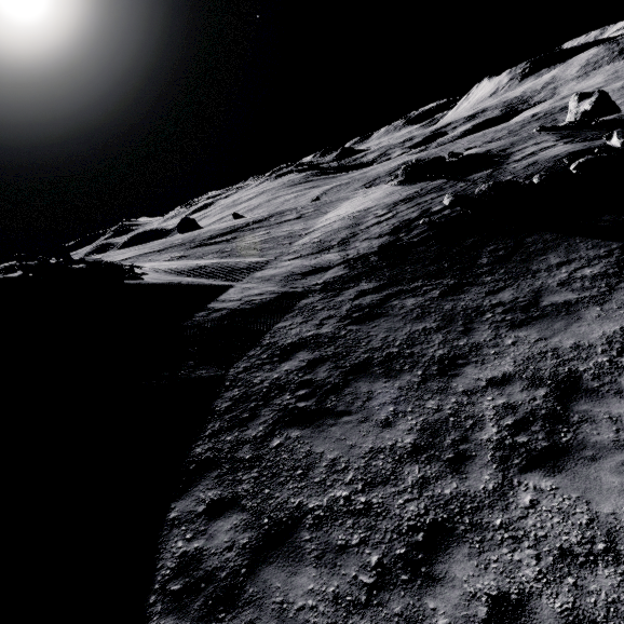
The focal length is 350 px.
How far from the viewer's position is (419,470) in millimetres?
5697

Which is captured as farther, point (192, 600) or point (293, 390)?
point (293, 390)

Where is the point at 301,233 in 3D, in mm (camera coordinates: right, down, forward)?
(-649, -4953, 21837)

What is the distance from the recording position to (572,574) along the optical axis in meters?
4.06

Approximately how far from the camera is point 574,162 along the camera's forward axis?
14.9m

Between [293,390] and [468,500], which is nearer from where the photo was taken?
[468,500]

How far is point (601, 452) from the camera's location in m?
5.29

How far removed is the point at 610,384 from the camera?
637cm

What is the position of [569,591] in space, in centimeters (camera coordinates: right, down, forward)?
(292, 316, 394)

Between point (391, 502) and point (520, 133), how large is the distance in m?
80.2

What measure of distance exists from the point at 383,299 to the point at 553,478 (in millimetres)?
7086

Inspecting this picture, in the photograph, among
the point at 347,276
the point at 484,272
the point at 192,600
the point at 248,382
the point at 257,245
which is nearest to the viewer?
the point at 192,600

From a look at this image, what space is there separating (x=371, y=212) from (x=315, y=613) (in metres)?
19.1

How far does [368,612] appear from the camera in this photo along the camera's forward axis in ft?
13.5

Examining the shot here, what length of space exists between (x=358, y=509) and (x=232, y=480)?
228cm

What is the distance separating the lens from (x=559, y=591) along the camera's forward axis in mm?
3954

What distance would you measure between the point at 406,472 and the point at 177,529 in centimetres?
379

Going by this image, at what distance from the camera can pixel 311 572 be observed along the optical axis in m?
4.60

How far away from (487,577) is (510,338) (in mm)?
5472

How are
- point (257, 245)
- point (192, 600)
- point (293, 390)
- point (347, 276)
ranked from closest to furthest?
point (192, 600) → point (293, 390) → point (347, 276) → point (257, 245)

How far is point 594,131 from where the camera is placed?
2080 cm

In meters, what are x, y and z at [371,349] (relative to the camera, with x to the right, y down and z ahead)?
(1.56, 0.97, 9.02)

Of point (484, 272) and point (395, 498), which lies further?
point (484, 272)
